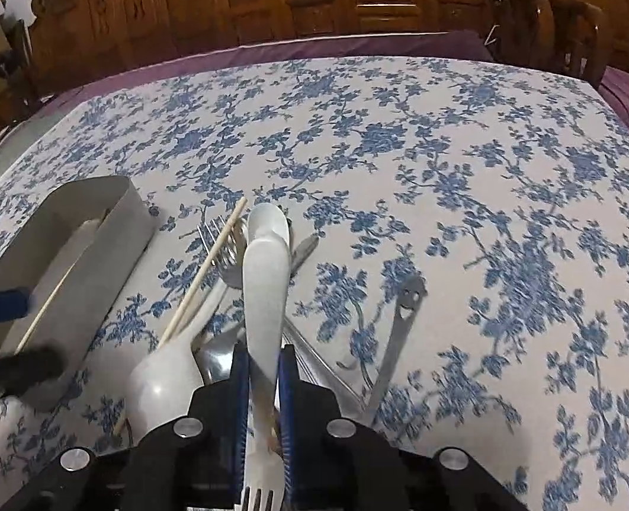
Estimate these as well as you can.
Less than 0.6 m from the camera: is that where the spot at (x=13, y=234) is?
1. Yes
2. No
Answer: 1
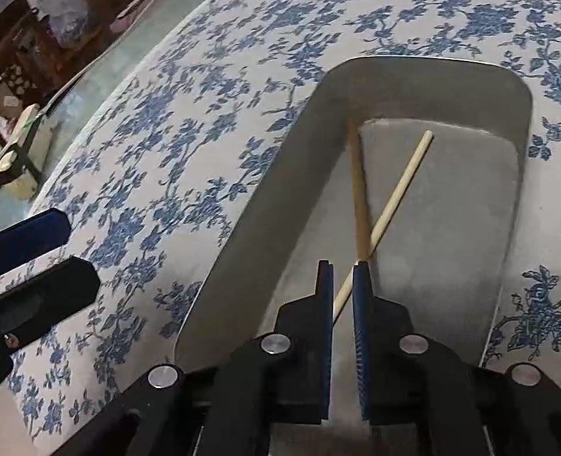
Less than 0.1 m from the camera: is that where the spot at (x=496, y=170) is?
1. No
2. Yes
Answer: 1
